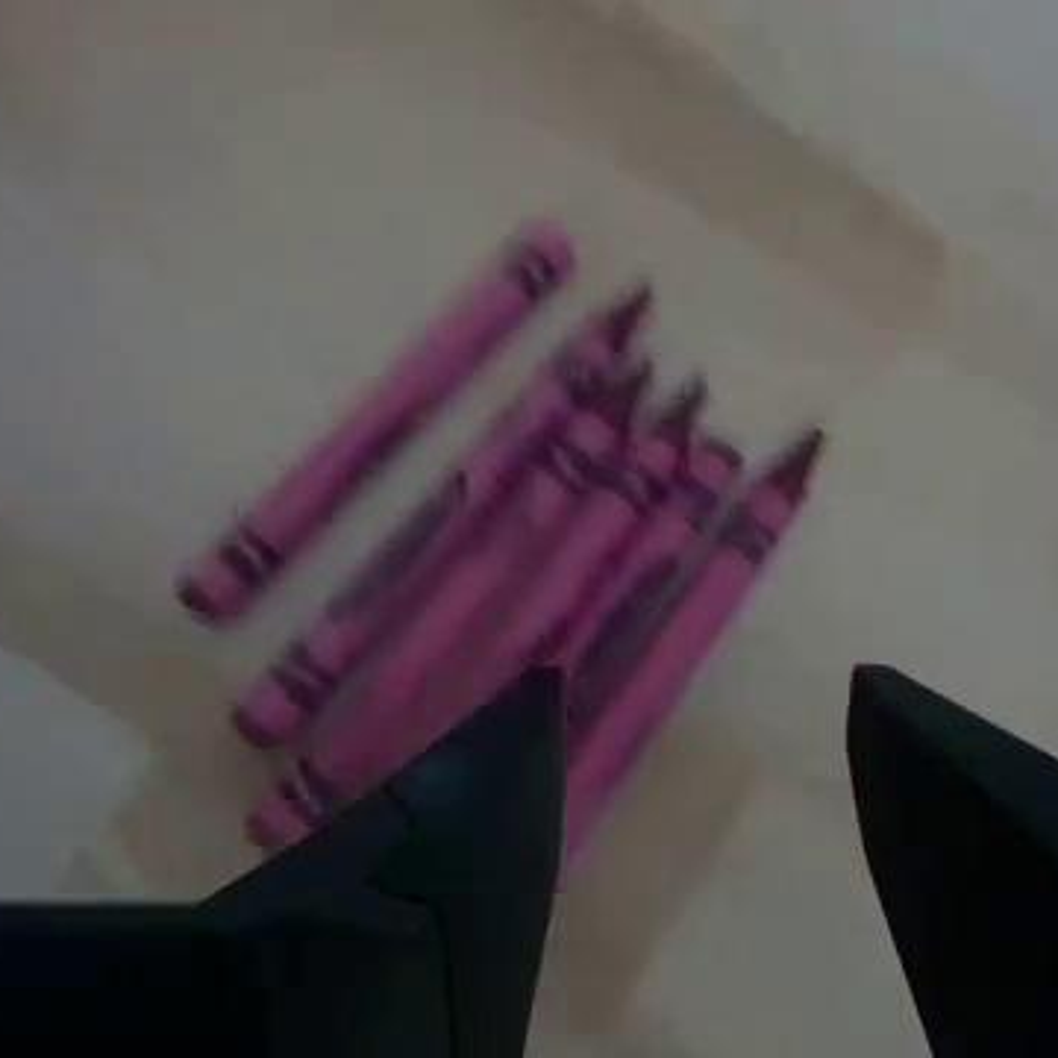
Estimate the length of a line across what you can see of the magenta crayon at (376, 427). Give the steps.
Real size ~ 8.4 cm
Endpoints: (193, 613), (567, 235)
Apparent size = sqrt((567 - 193)**2 + (613 - 235)**2) = 532 px
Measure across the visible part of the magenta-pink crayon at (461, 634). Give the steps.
Real size ~ 7.6 cm
Endpoints: (312, 821), (628, 426)
Apparent size = sqrt((628 - 312)**2 + (821 - 426)**2) = 506 px
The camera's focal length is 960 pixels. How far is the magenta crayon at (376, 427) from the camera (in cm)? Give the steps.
Distance from the camera = focal length * real size / apparent size = 960 * 8.4 / 532 = 15.2 cm
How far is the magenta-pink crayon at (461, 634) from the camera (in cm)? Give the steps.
Distance from the camera = focal length * real size / apparent size = 960 * 7.6 / 506 = 14.4 cm
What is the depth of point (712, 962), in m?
0.145
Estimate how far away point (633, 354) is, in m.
0.156
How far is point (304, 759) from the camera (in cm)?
14.0
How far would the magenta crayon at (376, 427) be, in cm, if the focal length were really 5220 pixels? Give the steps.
Distance from the camera = focal length * real size / apparent size = 5220 * 8.4 / 532 = 82.4 cm
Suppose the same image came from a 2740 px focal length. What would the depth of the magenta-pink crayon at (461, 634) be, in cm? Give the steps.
Distance from the camera = focal length * real size / apparent size = 2740 * 7.6 / 506 = 41.2 cm
